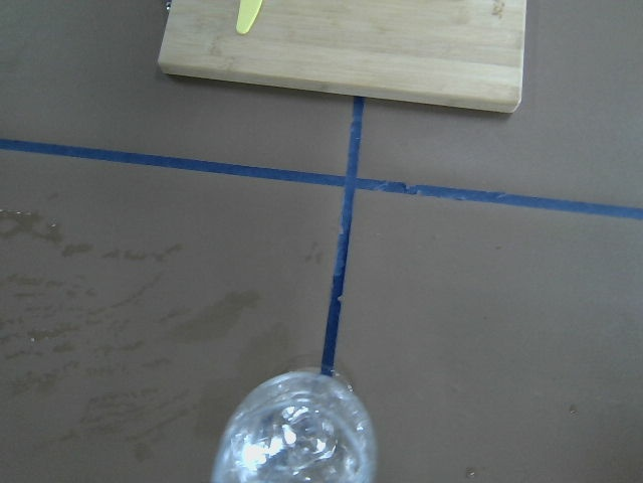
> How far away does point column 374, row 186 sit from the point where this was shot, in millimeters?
approx. 414 millimetres
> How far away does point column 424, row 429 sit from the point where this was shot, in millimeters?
approx. 371 millimetres
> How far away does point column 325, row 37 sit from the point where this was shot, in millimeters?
approx. 426 millimetres
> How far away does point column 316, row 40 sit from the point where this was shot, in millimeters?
approx. 425 millimetres
